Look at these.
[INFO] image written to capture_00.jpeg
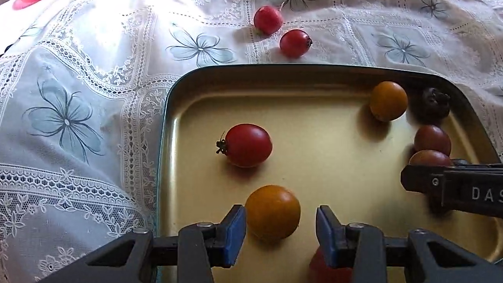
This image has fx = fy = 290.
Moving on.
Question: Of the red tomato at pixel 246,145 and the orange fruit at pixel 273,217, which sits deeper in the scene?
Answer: The red tomato is farther.

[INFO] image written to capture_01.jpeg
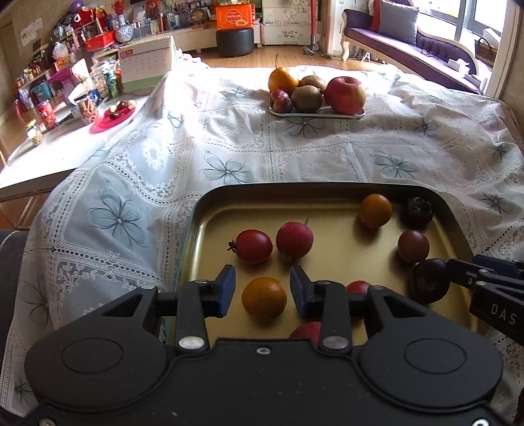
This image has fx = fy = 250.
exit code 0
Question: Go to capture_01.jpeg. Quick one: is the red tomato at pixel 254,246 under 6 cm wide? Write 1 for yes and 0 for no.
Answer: 1

